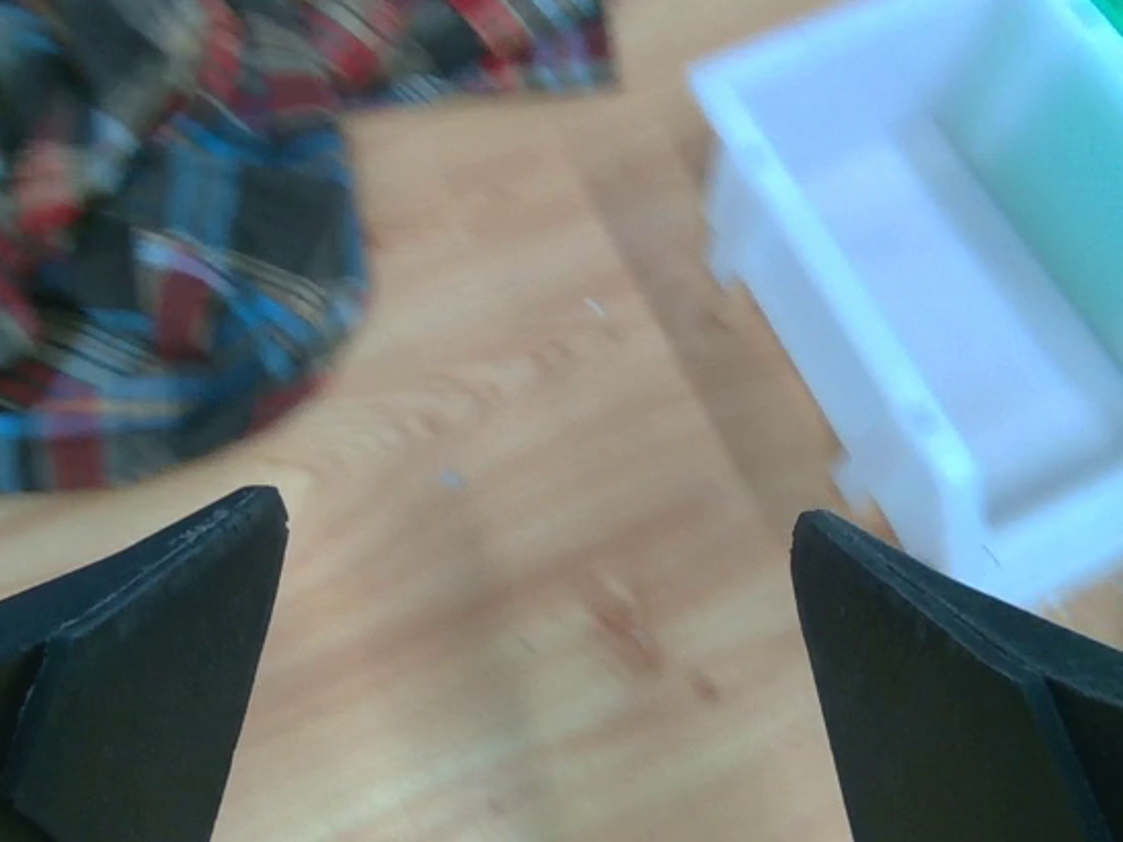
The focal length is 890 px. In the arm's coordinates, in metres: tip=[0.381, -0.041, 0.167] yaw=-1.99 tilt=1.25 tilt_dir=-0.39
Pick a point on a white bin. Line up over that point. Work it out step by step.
White bin: at (1046, 296)
Where the gripper would land: (585, 634)
Error right in the picture ≈ 0.165 m
Error up in the picture ≈ 0.118 m
Picture right, in the arm's axes = (cos(yaw), sin(yaw)) = (cos(-1.99), sin(-1.99)) = (-0.407, -0.913)
Picture up, in the arm's axes = (-sin(yaw), cos(yaw)) = (0.913, -0.407)
Move = error right · picture right + error up · picture up = 0.165 · (-0.407, -0.913) + 0.118 · (0.913, -0.407) = (0.041, -0.199) m
Target = tip + move = (0.381, -0.041) + (0.041, -0.199) = (0.422, -0.240) m
Length of the move = √(0.041² + (-0.199)²) = 0.203 m
Lined up before moving (within 0.02 m)? 0.203 ≥ 0.02, so no
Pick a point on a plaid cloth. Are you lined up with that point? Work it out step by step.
Plaid cloth: at (13, 265)
Where the gripper would land: (585, 634)
Error right in the picture ≈ -0.195 m
Error up in the picture ≈ 0.116 m
Picture right, in the arm's axes = (cos(yaw), sin(yaw)) = (cos(-1.99), sin(-1.99)) = (-0.407, -0.913)
Picture up, in the arm's axes = (-sin(yaw), cos(yaw)) = (0.913, -0.407)
Move = error right · picture right + error up · picture up = -0.195 · (-0.407, -0.913) + 0.116 · (0.913, -0.407) = (0.185, 0.131) m
Target = tip + move = (0.381, -0.041) + (0.185, 0.131) = (0.566, 0.090) m
Length of the move = √(0.185² + 0.131²) = 0.227 m
Lined up (within 0.02 m)? 0.227 ≥ 0.02, so no
